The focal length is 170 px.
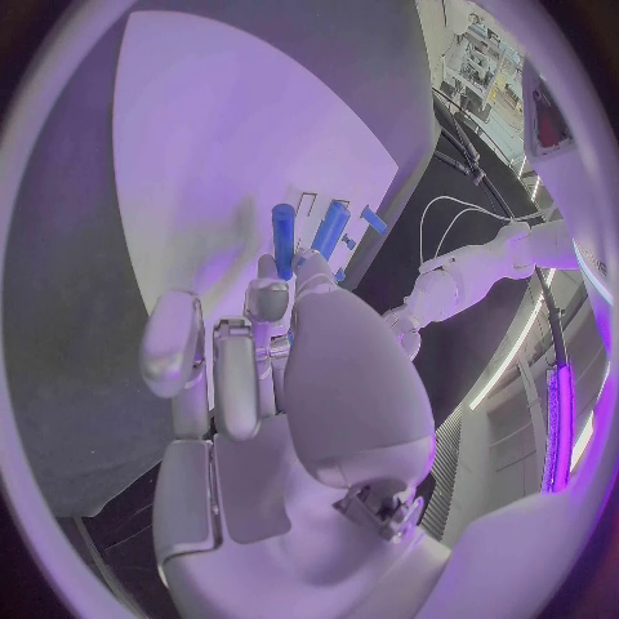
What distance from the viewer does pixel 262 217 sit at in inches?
4.81

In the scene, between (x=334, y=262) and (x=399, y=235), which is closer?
(x=334, y=262)

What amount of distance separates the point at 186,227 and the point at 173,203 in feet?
0.050

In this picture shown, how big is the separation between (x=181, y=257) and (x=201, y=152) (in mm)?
51

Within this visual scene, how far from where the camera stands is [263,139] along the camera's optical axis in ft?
0.272

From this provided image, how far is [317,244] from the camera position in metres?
0.175

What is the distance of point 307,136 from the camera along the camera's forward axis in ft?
0.334

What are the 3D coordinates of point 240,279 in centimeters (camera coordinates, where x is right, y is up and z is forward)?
(-5.5, 2.1, 14.6)

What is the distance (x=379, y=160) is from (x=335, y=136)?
0.127 m

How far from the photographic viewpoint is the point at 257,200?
0.109 metres

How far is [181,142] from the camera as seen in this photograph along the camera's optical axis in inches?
2.07

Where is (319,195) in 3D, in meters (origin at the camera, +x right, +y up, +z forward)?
(0.015, 0.088, 0.154)

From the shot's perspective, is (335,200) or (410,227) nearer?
(335,200)

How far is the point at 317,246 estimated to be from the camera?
0.177 meters

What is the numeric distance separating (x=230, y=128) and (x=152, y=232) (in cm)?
5.8

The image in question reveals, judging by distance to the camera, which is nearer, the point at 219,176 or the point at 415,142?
the point at 219,176

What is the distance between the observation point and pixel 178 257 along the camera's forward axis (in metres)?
0.087
